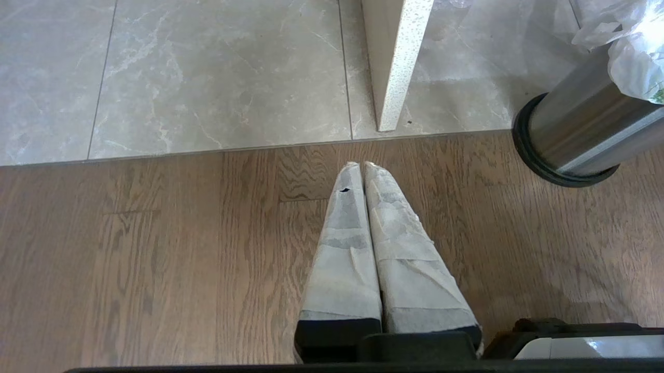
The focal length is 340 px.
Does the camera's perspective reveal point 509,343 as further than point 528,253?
No

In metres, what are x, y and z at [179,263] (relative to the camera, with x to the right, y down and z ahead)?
(-0.312, 0.145, 0.692)

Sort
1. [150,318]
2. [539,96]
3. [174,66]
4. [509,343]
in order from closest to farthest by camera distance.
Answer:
[509,343] → [150,318] → [539,96] → [174,66]

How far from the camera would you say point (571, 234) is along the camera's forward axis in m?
0.70

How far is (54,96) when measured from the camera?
0.83 metres

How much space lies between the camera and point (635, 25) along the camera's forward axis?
45.6 centimetres

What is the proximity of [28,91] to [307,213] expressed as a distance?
77.3 cm

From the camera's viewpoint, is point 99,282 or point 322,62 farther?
point 322,62

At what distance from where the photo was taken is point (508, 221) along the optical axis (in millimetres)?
708

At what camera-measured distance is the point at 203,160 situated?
2.512 ft

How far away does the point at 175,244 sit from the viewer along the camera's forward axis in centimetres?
70.5

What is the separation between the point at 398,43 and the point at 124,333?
0.72 metres

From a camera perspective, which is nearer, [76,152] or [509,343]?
[509,343]

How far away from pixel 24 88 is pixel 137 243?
1.746 ft

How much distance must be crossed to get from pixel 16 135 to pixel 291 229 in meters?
0.70

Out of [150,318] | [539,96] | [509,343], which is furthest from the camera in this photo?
[539,96]

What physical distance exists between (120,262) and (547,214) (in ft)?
2.95

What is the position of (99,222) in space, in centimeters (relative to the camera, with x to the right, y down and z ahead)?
(-50.0, 6.3, 72.3)

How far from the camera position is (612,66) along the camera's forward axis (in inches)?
18.87

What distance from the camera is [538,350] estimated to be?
0.41 meters

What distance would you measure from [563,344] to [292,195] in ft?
1.72

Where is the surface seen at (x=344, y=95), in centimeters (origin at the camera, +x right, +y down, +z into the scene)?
(3.0, -23.7, 81.5)

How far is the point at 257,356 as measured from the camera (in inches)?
25.01
